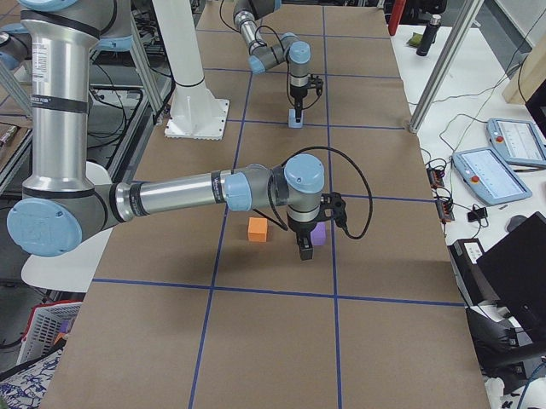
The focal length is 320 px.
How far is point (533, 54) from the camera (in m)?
1.548
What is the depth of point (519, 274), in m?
0.863
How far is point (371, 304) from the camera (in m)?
0.989
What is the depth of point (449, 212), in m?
1.273
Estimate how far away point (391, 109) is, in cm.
152.9
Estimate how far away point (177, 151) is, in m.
1.369
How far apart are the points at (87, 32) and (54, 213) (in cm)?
31.7
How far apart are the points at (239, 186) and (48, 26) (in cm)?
40.2
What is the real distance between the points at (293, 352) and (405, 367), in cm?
31.6
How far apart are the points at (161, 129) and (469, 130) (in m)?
1.510
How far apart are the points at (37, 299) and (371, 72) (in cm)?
218.9
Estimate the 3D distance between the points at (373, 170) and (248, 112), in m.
0.648
